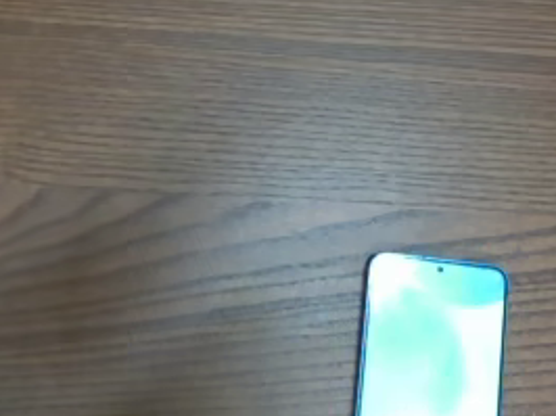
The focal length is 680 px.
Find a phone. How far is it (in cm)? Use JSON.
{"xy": [435, 299], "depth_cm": 35.4}
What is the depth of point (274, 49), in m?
0.376
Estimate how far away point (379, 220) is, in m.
0.367
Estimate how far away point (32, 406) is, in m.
0.336
